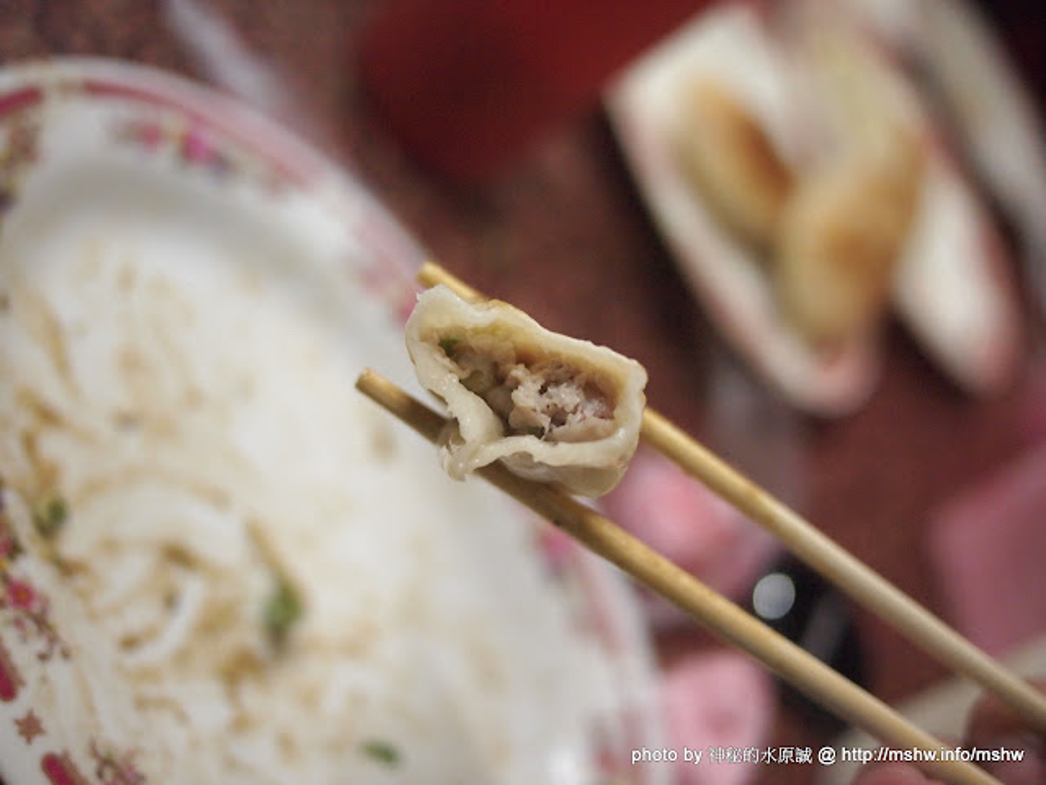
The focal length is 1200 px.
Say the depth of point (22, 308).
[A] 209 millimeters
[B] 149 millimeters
A
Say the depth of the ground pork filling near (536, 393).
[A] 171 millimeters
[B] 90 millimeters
A
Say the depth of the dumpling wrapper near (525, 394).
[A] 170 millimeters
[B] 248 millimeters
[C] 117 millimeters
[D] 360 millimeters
A
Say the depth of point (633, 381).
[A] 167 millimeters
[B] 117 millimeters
A
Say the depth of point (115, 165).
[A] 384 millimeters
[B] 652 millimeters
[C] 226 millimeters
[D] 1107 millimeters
C
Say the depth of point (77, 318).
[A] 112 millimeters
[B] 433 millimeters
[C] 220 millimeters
C
